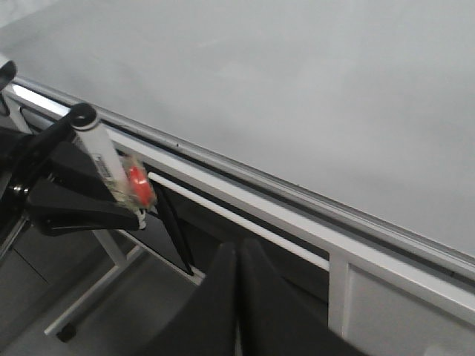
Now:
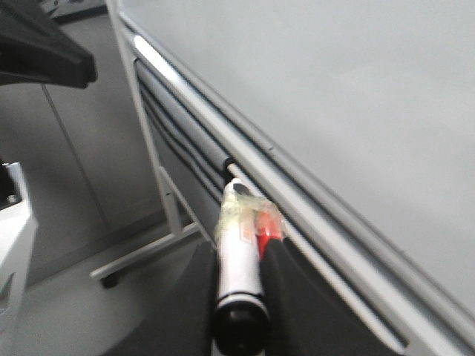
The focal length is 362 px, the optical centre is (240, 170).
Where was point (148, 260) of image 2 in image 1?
[101, 299]
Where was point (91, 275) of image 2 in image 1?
[46, 333]
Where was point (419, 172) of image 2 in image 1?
[283, 124]
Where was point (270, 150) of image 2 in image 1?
[177, 147]
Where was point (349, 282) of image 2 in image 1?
[275, 231]
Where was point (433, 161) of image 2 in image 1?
[288, 113]
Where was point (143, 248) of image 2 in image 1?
[92, 288]
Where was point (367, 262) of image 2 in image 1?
[279, 207]
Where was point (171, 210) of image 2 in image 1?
[108, 242]
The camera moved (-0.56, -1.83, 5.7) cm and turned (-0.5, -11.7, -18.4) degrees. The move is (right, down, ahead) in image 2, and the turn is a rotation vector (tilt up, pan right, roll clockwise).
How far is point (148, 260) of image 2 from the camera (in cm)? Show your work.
Match in image 1: (101, 299)
Lens distortion: small
With the camera's turn undone = (101, 299) rotated by (0.5, 11.7, 18.4) degrees = (150, 252)
Parallax in y = 252 − 260 = -8 px, too small to triangulate
Depth ≈ 129.7 cm
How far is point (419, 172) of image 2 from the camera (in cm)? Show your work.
Match in image 1: (283, 124)
Lens distortion: small
With the camera's turn undone = (283, 124) rotated by (0.5, 11.7, 18.4) degrees = (374, 147)
Parallax in x = 374 − 419 = -45 px
Pixels from centre = 374 − 240 = 134 px
Depth = (focal length × move right − pixels from centre × move ahead) ÷ parallax = (362 × (-0.56) − 134 × 5.7) ÷ (-45) = (-202.72 − 763.8) ÷ (-45) = -966.52 ÷ (-45) = 21.5 cm
